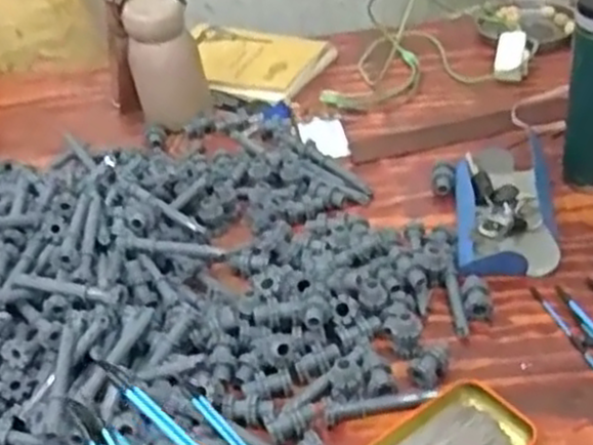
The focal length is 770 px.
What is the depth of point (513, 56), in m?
0.93
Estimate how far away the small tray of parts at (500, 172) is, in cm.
72.4
